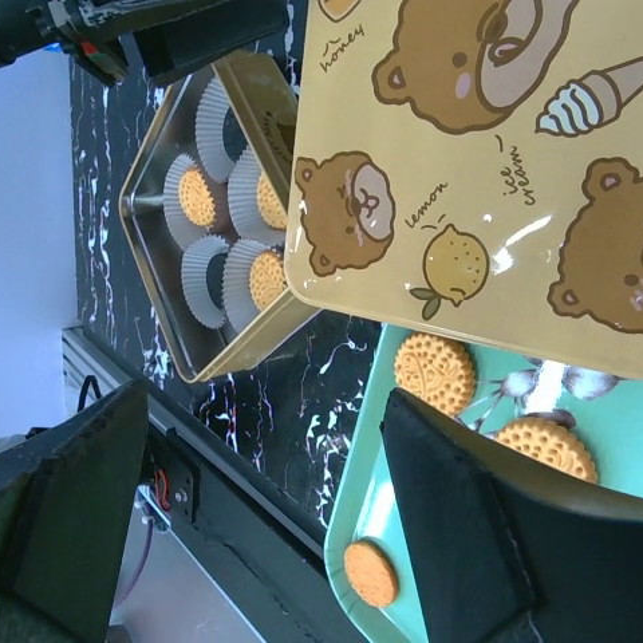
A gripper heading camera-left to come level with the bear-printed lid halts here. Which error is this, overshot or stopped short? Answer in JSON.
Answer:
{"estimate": "overshot"}
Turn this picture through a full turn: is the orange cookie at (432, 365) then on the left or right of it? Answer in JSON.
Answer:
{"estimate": "right"}
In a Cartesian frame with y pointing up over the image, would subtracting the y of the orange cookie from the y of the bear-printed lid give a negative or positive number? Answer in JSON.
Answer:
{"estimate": "positive"}
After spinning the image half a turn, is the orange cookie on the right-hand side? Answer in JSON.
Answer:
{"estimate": "no"}
